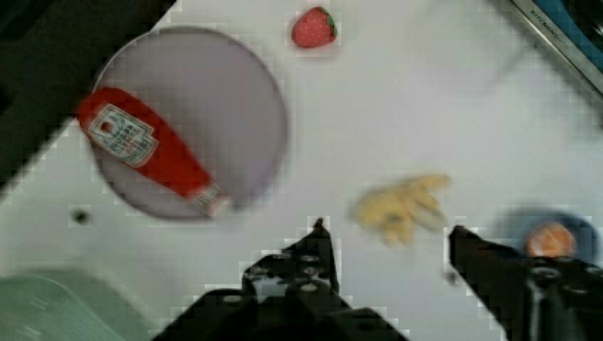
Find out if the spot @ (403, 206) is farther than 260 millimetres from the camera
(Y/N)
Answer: Y
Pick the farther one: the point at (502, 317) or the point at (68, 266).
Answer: The point at (68, 266)
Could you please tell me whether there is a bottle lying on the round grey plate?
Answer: Yes, there is.
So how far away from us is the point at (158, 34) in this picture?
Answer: 570 millimetres
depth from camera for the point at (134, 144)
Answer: 539 millimetres
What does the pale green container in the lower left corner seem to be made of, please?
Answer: It appears to be made of translucent plastic.
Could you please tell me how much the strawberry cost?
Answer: Sorry, the photo can't show that.
